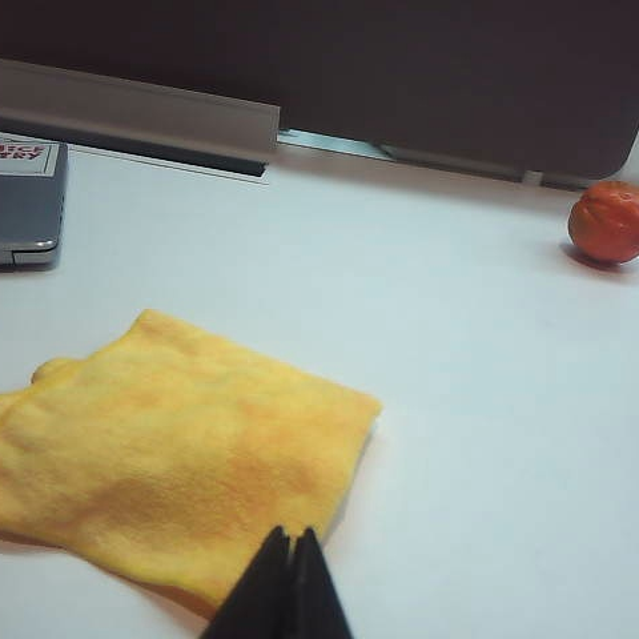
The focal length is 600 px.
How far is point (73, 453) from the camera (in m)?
0.256
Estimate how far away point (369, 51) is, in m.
0.685
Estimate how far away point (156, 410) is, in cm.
28.3
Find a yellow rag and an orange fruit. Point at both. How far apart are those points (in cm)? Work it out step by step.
Yellow rag: pixel (169, 445), depth ≈ 26.4 cm
Orange fruit: pixel (614, 220), depth ≈ 54.1 cm
Offset across the image ≈ 34.4 cm
Depth offset = 54.1 − 26.4 = 27.7 cm
Distance = √(offset across the image² + depth offset²) = √(34.4² + 27.7²) = 44.2 cm
